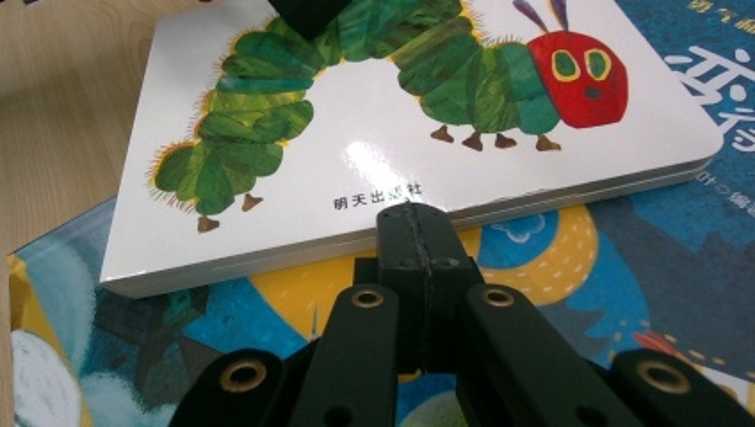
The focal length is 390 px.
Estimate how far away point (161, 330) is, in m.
0.12
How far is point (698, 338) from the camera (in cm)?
9.1
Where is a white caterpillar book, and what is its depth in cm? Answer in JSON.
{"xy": [495, 111], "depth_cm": 10.5}
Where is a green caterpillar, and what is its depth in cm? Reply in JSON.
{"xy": [476, 80], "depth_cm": 11.4}
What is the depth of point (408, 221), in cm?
8.7
